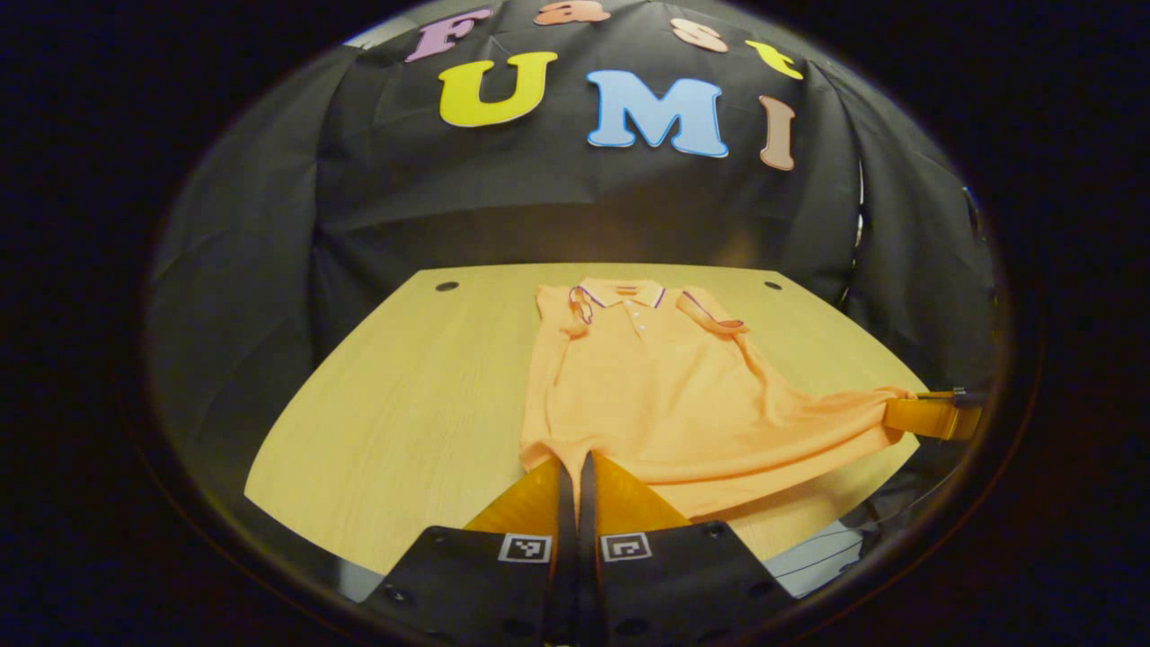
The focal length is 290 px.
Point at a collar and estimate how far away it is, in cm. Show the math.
Position in the image: (600, 288)
Opposite edges: (585, 291), (663, 295)
Span in pixels = sqrt((663 - 585)^2 + (295 - 291)^2) = 78 px
Physical span ≈ 15.9 cm
Depth = focal length * physical span / span in pixels = 290 * 15.9 / 78 = 59.1 cm
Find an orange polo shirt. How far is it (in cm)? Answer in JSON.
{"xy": [657, 392], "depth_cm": 32.5}
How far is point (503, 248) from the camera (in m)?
0.74
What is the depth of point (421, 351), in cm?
39.7
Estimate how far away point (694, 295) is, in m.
0.53
